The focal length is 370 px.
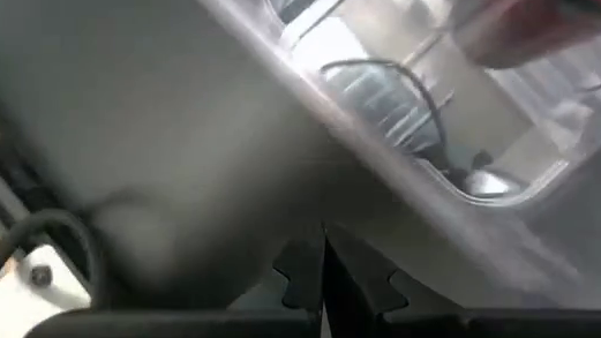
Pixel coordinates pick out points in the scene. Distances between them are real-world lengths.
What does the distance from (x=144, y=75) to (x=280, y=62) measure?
5.9 centimetres

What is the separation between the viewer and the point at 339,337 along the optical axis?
0.260 feet

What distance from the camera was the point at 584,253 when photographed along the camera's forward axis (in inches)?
6.16

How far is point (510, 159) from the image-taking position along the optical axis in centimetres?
15.5

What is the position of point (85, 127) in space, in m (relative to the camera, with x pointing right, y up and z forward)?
(-0.095, 0.018, 0.161)

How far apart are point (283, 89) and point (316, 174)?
0.126 ft

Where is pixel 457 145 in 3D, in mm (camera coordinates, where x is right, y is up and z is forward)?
(64, 9, 156)

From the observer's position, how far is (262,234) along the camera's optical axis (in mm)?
164

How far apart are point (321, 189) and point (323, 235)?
2.69 inches

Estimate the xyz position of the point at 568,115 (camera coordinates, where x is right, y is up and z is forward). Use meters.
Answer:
(0.107, 0.021, 0.153)

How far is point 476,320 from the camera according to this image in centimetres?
3.6

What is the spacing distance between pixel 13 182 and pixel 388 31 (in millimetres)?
176

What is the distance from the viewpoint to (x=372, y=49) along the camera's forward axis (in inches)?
6.12

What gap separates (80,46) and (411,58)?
142mm

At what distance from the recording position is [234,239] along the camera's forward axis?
16.4 centimetres

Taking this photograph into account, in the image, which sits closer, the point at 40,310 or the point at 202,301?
the point at 40,310

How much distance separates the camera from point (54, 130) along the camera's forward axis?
6.38 inches

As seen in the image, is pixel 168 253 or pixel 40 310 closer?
pixel 40 310

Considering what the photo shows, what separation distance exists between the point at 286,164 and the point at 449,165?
0.221ft

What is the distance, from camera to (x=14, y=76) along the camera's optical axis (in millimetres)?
161
